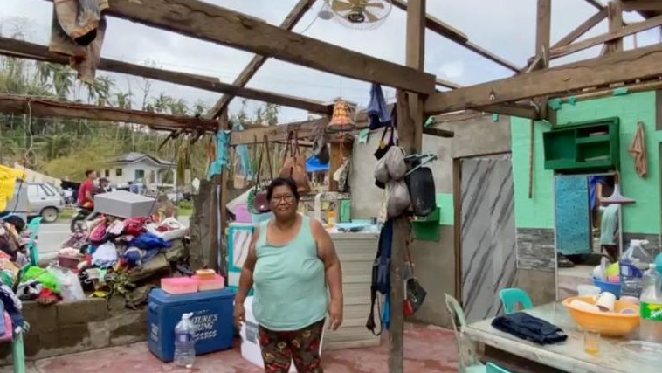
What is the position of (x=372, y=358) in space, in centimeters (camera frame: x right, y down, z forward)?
(40, 168, 463)

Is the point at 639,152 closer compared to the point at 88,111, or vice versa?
the point at 639,152

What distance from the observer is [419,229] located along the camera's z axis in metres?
5.87

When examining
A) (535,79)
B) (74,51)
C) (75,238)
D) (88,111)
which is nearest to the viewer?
(74,51)

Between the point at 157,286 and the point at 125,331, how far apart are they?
0.59 metres

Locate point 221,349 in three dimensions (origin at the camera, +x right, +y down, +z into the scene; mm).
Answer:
(-1096, 1633, 4710)

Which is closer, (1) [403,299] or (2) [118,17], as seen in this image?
(2) [118,17]

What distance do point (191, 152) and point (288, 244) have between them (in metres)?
4.50

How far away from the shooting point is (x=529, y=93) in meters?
2.82

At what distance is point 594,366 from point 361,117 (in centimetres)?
431

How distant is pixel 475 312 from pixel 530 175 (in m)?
1.70

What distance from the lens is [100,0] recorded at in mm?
1915

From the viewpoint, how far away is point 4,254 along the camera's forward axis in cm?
558

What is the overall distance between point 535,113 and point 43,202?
55.3 ft

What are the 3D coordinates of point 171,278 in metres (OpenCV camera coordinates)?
(-1.63, 0.94, 4.83)

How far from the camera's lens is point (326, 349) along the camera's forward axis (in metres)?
4.80

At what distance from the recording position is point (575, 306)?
256 cm

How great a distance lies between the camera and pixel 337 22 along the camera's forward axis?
4.24m

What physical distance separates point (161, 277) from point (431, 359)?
121 inches

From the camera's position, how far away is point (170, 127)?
5.96 m

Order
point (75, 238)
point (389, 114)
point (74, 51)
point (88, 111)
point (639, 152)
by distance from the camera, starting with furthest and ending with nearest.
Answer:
point (75, 238) > point (88, 111) > point (639, 152) > point (389, 114) > point (74, 51)

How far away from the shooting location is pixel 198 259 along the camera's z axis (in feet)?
19.2
